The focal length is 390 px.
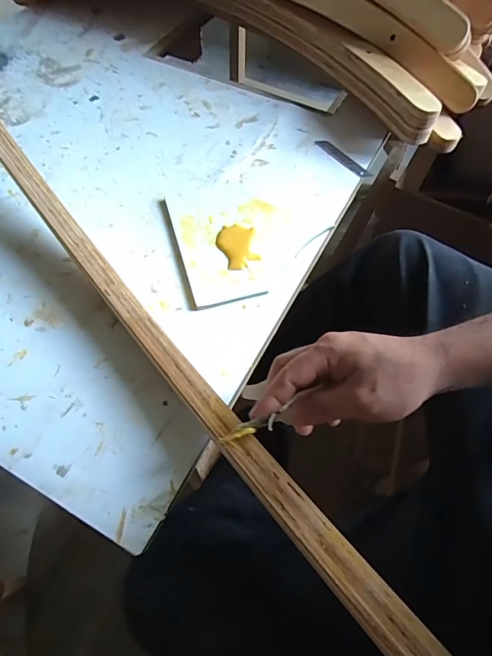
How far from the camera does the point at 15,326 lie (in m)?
0.432

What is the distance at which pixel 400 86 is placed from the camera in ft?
1.726

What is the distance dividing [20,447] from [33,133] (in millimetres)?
485

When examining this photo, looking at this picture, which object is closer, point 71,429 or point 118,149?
point 71,429

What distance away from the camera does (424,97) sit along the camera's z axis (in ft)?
1.687

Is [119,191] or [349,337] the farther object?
[119,191]

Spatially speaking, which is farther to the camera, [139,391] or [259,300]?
[259,300]

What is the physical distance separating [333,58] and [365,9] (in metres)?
0.069

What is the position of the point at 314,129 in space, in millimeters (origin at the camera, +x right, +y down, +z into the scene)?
(106, -306, 604)

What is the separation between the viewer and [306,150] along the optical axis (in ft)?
1.911

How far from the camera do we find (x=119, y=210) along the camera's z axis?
521mm

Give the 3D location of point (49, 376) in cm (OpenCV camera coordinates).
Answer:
(-20.3, 5.0, 40.4)

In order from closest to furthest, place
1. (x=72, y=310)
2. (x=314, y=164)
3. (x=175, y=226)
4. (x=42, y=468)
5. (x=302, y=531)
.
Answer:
(x=302, y=531)
(x=42, y=468)
(x=72, y=310)
(x=175, y=226)
(x=314, y=164)

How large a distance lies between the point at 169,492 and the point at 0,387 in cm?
20.5

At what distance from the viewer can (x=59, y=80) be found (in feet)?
2.218

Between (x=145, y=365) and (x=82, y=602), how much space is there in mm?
881

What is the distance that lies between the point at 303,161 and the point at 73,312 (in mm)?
380

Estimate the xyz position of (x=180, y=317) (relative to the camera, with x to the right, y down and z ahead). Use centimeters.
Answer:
(-7.4, -1.2, 43.9)

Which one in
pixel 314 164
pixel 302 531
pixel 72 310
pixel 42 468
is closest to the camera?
pixel 302 531

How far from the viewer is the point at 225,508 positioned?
40.4cm

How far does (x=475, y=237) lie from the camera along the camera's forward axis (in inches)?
35.86

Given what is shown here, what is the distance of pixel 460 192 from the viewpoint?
1008mm

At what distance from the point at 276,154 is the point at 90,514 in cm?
51.2
